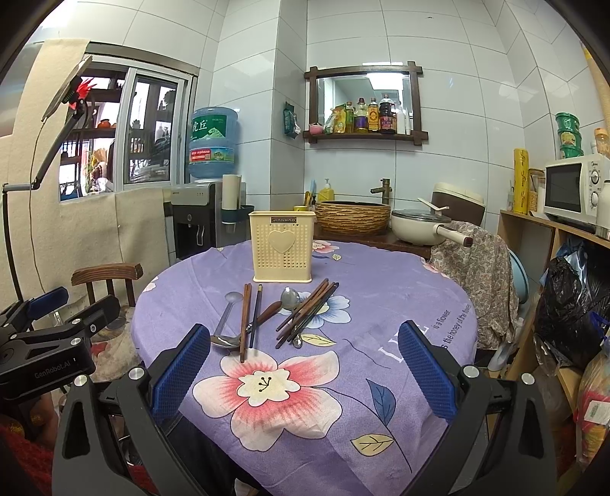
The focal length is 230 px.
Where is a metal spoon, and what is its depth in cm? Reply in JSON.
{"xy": [289, 298], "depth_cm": 41.8}
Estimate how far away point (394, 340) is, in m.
0.306
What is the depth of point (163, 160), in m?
1.112
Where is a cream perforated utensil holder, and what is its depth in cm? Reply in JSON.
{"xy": [282, 236], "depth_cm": 49.6}
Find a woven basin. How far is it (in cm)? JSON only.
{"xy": [342, 218], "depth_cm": 102.3}
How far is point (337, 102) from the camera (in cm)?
127.1
